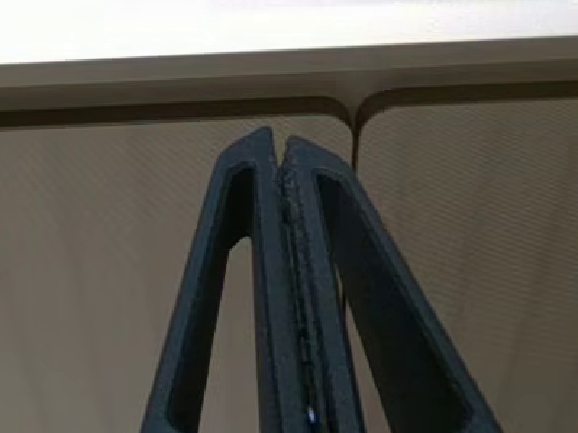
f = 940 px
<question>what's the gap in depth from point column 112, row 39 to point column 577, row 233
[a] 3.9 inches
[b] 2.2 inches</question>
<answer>[a]</answer>
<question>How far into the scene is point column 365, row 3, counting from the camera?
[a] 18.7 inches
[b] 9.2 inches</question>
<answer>[a]</answer>
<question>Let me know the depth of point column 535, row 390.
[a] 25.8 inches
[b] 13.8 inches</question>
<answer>[a]</answer>
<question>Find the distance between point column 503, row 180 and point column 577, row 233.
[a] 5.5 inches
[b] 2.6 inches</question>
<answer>[b]</answer>
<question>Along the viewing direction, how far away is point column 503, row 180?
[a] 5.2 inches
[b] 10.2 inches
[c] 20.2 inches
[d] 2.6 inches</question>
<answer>[c]</answer>
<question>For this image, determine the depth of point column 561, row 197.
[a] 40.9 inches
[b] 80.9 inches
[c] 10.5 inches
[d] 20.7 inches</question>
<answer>[d]</answer>
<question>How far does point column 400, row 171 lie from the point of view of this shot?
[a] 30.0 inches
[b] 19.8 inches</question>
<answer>[b]</answer>
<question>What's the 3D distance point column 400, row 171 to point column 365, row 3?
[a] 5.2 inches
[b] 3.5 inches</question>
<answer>[b]</answer>
